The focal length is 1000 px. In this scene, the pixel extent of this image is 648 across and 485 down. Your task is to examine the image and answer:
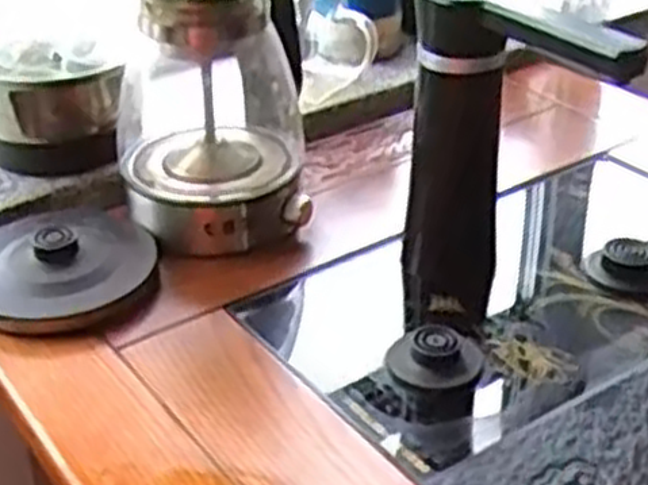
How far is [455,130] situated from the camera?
64.8cm

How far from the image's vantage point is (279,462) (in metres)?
0.54

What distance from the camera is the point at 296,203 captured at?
719 mm

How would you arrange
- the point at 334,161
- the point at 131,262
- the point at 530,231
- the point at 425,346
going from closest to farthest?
the point at 425,346 → the point at 131,262 → the point at 334,161 → the point at 530,231

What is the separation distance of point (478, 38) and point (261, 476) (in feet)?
0.95

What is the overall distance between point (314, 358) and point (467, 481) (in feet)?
1.15

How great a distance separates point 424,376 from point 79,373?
0.21m

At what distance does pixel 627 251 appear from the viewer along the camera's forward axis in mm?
688

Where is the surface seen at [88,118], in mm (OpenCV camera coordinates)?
(-181, -96, 762)

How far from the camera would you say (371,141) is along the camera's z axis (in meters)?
0.86

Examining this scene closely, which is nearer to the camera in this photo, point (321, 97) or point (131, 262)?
point (131, 262)

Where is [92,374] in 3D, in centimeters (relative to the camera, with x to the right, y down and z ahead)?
(-14.1, 8.1, 60.7)

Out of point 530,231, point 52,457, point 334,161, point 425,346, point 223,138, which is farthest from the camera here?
point 530,231

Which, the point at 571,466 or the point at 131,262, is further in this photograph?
the point at 131,262

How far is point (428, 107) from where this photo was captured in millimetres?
642

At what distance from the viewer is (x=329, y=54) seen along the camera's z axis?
921mm

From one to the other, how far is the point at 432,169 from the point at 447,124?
3.4 cm

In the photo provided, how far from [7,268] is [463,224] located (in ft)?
1.00

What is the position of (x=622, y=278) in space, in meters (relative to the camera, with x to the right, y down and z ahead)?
(0.197, 0.024, 0.678)

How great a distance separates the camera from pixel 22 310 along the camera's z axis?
2.133ft

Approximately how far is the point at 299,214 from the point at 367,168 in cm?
13.1

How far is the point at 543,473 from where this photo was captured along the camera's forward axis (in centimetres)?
53.3

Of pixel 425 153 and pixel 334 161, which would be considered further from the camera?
pixel 334 161
